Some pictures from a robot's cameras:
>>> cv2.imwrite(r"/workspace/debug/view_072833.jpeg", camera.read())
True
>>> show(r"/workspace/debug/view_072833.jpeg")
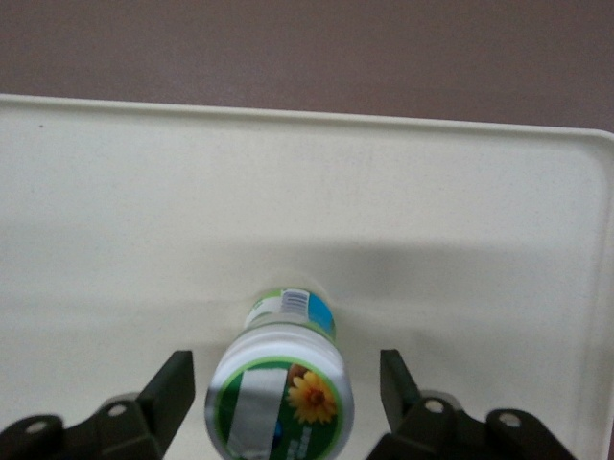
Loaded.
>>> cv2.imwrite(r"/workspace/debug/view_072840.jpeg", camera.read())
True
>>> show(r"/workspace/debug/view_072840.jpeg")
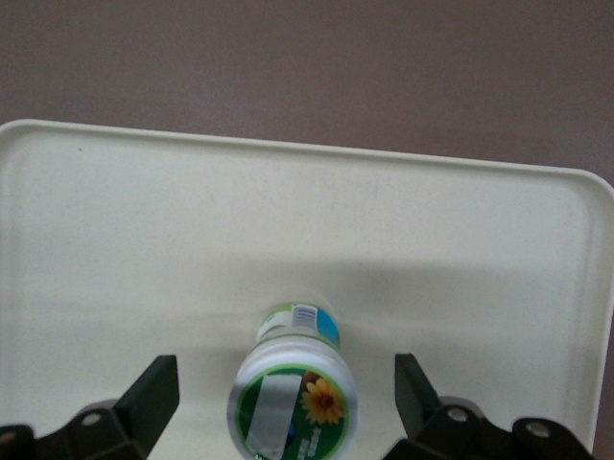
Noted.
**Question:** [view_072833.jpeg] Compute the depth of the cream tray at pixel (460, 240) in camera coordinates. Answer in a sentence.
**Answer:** It's roughly 21.0 centimetres from the lens.

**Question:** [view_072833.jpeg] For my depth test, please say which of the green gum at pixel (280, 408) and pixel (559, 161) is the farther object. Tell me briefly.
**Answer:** Probably pixel (559, 161).

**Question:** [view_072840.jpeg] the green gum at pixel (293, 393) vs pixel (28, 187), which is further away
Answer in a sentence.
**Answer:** Pixel (28, 187) is the more distant one.

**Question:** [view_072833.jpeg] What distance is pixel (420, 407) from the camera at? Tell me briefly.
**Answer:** Close to 9.8 centimetres.

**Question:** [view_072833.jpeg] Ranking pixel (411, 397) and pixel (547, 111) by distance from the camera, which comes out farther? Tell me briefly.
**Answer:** Pixel (547, 111), I'd say.

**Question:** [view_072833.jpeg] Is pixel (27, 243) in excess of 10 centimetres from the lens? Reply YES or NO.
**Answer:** YES

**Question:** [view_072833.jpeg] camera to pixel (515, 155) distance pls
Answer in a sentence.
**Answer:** Pixel (515, 155) sits about 20.5 centimetres away.

